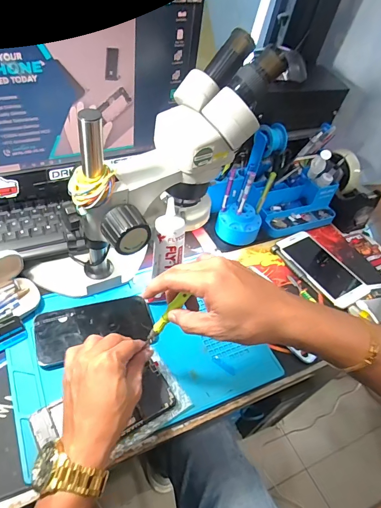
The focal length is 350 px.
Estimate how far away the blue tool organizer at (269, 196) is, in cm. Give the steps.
Opposite edges: (210, 187), (337, 187)
True span ≈ 23.1 cm
Span in the image = 337 - 210 = 127 px
Distance = focal length * true span / span in the image = 350 * 23.1 / 127 = 63.7 cm
